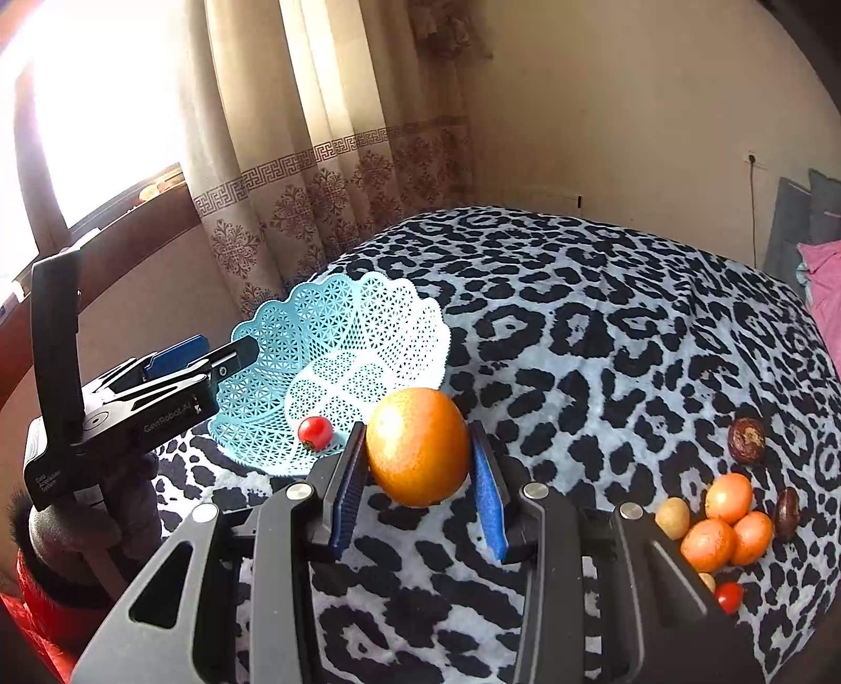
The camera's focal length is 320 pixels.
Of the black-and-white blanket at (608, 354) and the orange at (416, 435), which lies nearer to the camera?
The orange is closer.
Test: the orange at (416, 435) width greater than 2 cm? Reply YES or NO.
YES
